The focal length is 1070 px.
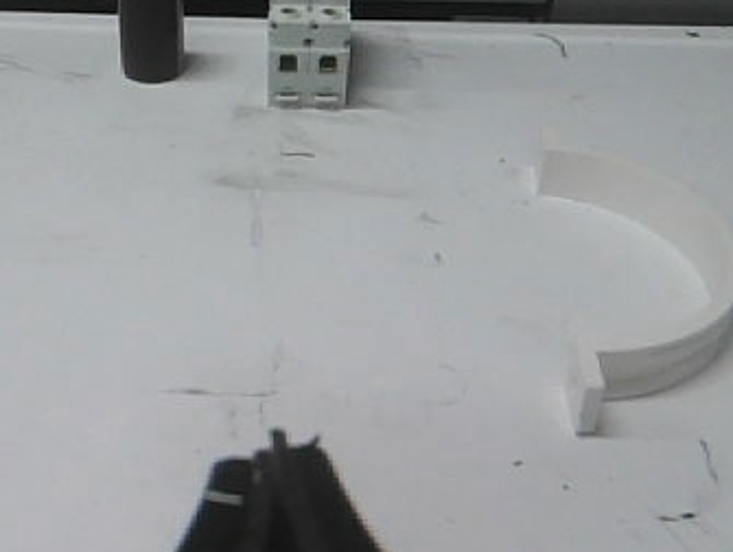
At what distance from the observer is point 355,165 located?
0.456 m

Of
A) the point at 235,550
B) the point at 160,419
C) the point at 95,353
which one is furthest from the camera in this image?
the point at 95,353

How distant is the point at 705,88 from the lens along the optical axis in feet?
1.711

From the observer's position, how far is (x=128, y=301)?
1.233 ft

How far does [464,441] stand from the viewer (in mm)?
332

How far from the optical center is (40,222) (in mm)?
409

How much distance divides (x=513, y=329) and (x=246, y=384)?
0.095 meters

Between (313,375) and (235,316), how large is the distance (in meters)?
0.040

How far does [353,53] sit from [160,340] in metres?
0.228

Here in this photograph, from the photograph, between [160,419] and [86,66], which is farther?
[86,66]

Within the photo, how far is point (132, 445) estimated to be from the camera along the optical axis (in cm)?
32.1

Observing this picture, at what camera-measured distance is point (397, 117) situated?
1.603ft

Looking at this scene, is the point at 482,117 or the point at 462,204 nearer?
the point at 462,204

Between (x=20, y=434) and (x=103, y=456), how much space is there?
0.092 feet

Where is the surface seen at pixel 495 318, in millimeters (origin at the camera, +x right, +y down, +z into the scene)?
(44, 15, 380)

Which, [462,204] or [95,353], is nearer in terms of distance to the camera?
[95,353]

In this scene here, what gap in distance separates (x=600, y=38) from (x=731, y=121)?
0.306ft

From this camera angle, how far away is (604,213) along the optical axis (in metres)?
0.437

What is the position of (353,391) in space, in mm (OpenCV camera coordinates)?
(-4, 37, 346)

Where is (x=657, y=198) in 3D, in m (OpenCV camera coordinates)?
(0.110, -0.030, 0.423)

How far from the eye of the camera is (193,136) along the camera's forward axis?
468 mm

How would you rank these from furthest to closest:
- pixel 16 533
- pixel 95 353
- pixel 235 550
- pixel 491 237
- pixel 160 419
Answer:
pixel 491 237 → pixel 95 353 → pixel 160 419 → pixel 16 533 → pixel 235 550

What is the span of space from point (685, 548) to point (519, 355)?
0.272ft
